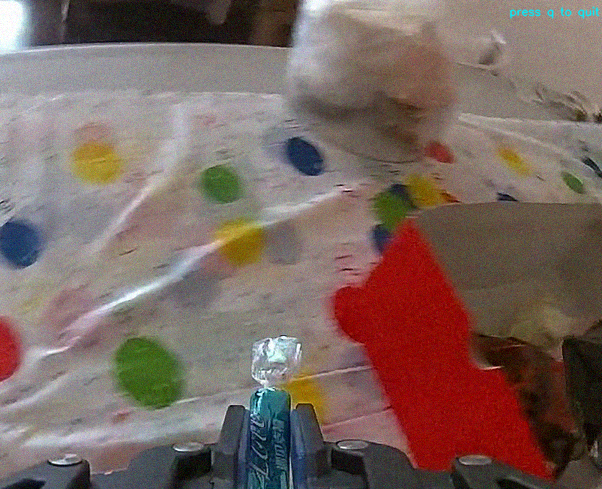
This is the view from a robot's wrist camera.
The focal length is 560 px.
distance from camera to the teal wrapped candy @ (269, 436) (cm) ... 12.6
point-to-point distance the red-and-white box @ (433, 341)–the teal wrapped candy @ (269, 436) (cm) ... 23.7
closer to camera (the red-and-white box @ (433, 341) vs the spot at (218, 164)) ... red-and-white box @ (433, 341)
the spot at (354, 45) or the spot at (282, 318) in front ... spot at (282, 318)
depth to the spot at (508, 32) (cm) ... 121.1
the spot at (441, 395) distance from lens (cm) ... 33.9
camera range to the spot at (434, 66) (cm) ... 48.6
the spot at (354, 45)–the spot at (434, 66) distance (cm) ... 7.7
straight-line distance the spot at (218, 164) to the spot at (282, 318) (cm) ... 16.3
